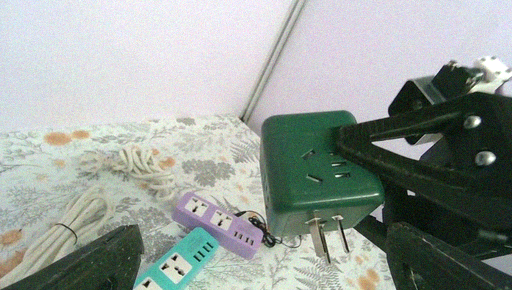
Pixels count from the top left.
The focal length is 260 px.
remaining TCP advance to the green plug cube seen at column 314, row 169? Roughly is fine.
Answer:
4 cm
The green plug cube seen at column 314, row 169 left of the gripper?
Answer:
nope
